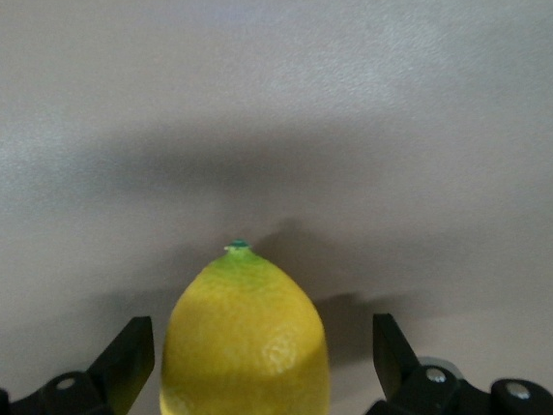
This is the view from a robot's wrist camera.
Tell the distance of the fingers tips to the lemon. Looks like 1.9 inches.
